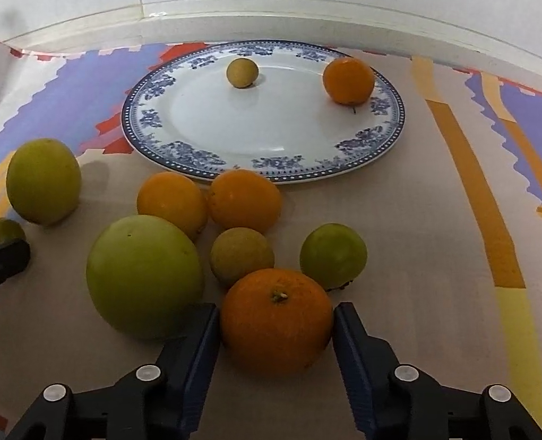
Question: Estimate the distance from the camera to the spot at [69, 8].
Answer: Around 0.299 m.

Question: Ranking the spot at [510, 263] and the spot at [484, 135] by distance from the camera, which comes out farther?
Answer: The spot at [484, 135].

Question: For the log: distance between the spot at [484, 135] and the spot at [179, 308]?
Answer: Around 0.272 m.

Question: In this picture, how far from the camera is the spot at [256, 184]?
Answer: Around 0.151 m.

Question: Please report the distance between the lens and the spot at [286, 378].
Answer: Around 0.119 m.

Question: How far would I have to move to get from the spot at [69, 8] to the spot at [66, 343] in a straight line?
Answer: Around 0.413 m.

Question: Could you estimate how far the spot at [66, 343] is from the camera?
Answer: Around 0.123 m.

